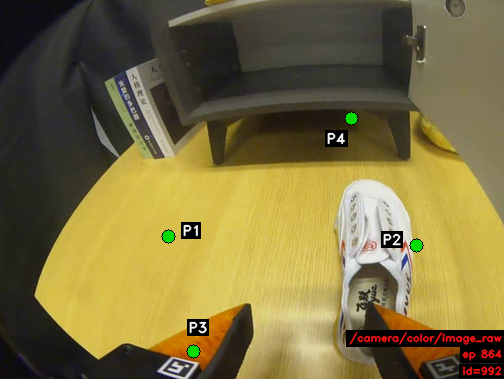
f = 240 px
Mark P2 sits 22.2 centimetres from the camera.
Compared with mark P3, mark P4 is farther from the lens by 37.0 centimetres.
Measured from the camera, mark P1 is 34.5 centimetres away.
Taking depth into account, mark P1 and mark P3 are 27.8 centimetres apart.
